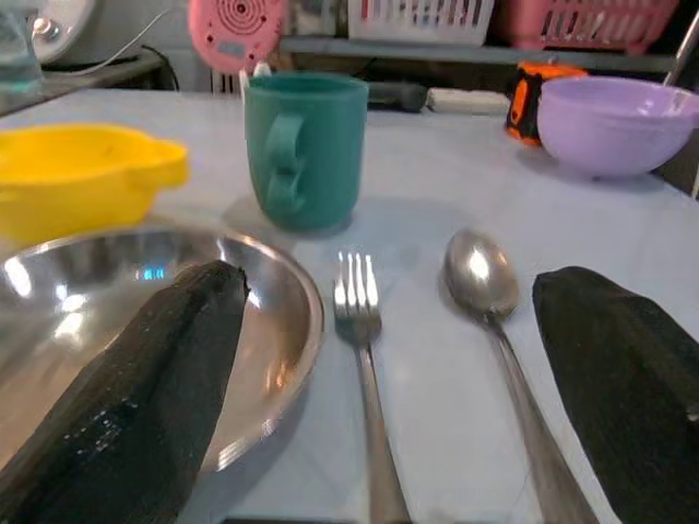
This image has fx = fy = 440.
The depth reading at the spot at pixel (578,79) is 479 millimetres.
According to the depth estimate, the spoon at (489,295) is 229 millimetres from the camera.
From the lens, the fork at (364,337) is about 212 millimetres away.
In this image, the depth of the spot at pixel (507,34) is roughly 700 millimetres.
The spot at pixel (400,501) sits 147 millimetres from the camera.
